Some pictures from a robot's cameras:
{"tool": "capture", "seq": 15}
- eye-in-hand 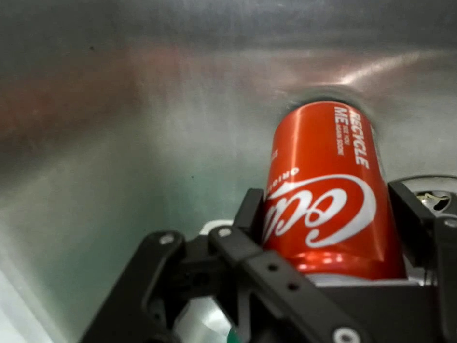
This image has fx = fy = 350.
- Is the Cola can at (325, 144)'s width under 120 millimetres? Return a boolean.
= true
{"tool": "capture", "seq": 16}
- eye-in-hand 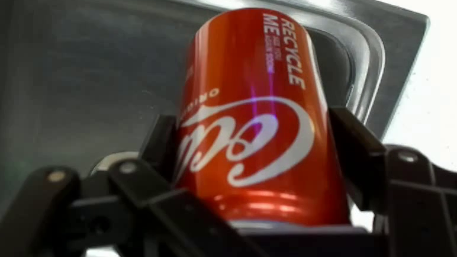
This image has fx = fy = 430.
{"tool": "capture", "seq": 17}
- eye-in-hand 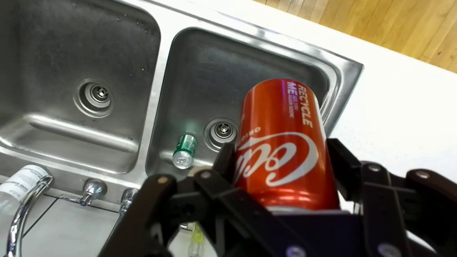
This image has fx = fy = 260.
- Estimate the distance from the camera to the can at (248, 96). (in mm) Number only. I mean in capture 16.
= 141
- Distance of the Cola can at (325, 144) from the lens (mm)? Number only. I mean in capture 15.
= 152
